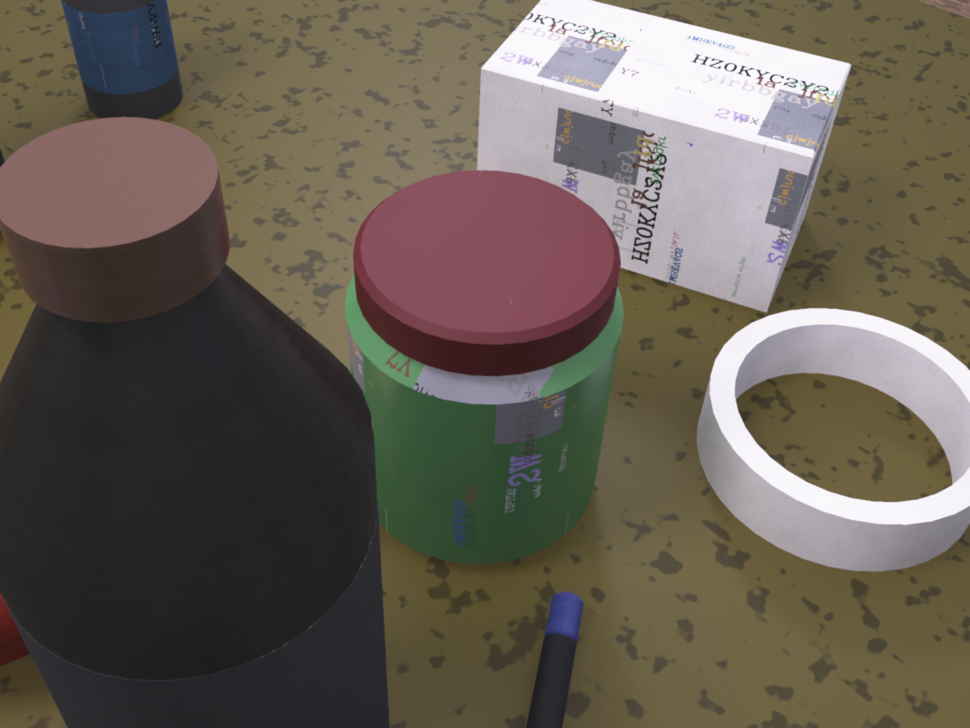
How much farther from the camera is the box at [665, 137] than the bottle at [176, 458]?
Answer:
22.0 cm
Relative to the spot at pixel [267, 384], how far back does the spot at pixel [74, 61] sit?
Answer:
35.0 cm
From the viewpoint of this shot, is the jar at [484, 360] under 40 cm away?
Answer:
yes
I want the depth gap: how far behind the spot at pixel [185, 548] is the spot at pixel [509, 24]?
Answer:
39.5 cm
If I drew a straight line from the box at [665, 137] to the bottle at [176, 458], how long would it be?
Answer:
26.2 cm
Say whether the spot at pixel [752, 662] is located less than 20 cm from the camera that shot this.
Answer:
no
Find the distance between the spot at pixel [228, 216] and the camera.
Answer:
44.3 cm
